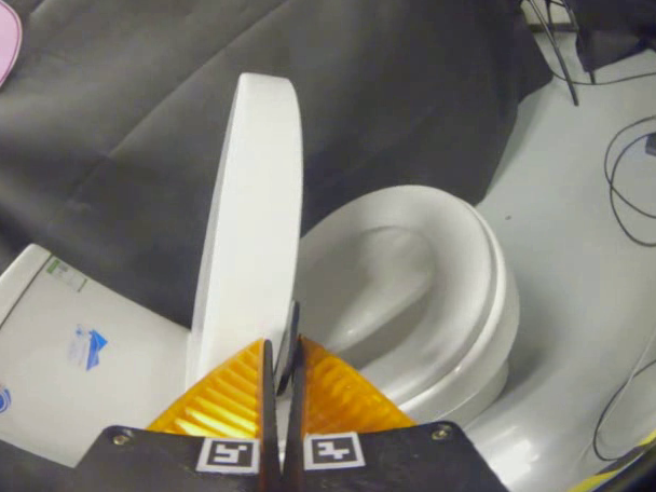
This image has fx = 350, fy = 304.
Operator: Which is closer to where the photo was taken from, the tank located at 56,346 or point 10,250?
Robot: The tank located at 56,346, by the look of it.
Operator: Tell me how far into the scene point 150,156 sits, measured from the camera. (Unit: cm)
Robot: Somewhere near 61.6 centimeters.
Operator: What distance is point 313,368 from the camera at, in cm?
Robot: It's 11.9 centimeters away.
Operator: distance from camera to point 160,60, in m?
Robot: Its depth is about 0.514 meters.
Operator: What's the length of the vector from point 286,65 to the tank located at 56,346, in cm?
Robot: Best guess: 65.0 centimeters.
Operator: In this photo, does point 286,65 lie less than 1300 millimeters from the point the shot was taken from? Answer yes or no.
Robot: yes
